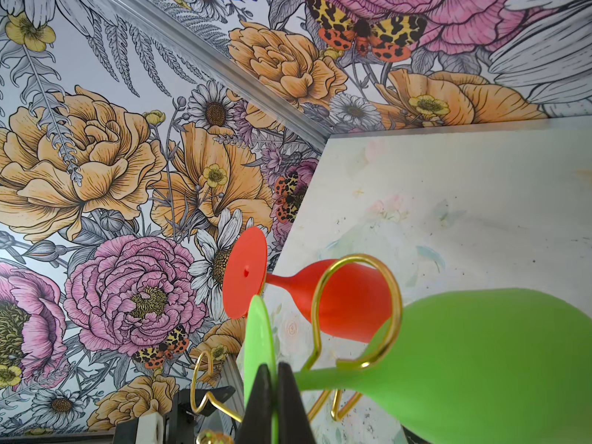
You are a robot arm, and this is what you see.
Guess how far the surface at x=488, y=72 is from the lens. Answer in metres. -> About 0.34m from the camera.
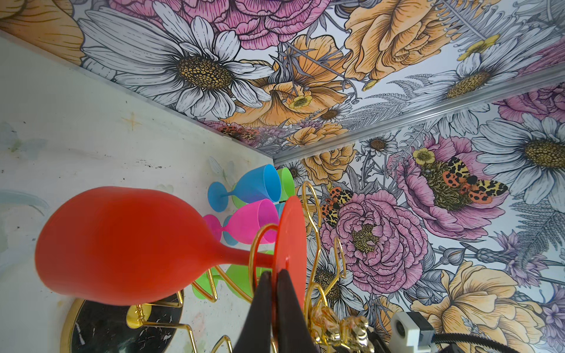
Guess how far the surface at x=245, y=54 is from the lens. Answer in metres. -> About 0.37m from the camera.
